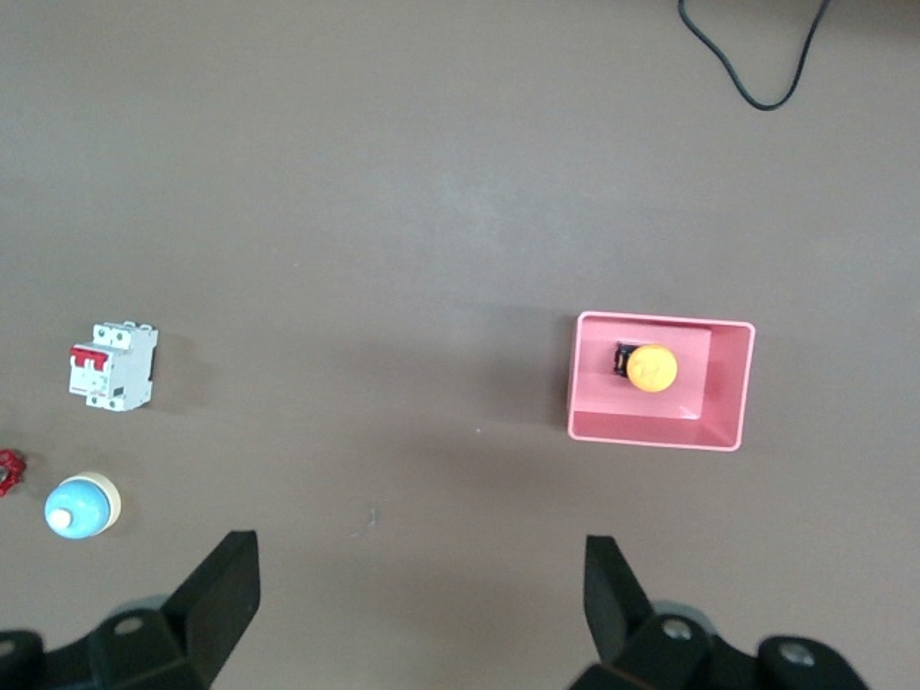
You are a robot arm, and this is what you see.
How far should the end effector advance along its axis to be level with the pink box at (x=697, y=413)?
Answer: About 0.361 m.
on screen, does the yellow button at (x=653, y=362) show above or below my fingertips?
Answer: Above.
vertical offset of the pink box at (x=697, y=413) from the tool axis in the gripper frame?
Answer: 0.046 m down.
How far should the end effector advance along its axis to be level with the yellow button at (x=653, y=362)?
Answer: About 0.286 m.
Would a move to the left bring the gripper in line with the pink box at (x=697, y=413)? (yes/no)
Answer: No.
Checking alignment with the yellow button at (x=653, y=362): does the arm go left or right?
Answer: Right.
